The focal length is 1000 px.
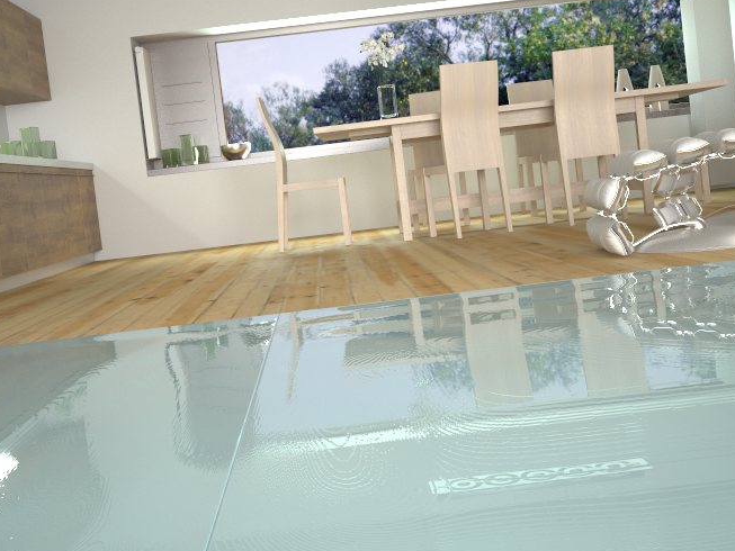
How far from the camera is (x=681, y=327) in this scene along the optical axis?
222cm

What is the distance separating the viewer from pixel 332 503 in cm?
127

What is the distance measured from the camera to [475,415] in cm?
164

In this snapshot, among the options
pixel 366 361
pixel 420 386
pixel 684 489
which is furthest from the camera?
pixel 366 361

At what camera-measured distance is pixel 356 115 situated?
8.57 metres

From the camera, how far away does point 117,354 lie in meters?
2.76

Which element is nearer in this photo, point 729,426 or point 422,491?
point 422,491

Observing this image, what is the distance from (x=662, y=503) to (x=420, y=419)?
559 mm

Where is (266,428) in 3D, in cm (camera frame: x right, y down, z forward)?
(-17, 26, 170)

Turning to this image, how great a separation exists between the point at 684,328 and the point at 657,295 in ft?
1.81

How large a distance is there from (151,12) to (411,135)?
9.91 ft

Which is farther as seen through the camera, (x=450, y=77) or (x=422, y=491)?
(x=450, y=77)

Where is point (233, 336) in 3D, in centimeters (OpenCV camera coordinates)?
(-38, 17, 285)

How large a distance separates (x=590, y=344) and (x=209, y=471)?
38.4 inches

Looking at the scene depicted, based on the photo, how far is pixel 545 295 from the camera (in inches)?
118

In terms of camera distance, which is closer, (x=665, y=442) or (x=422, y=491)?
(x=422, y=491)

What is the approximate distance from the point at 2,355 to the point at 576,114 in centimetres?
388

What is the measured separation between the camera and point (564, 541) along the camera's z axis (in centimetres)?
107

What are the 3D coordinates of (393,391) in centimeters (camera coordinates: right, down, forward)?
(5, 22, 189)

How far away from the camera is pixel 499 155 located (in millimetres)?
5937

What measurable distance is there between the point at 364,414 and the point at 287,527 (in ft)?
1.79

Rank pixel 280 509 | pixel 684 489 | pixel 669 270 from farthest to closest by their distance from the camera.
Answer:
pixel 669 270, pixel 280 509, pixel 684 489

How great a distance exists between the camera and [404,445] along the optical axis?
1.50 meters
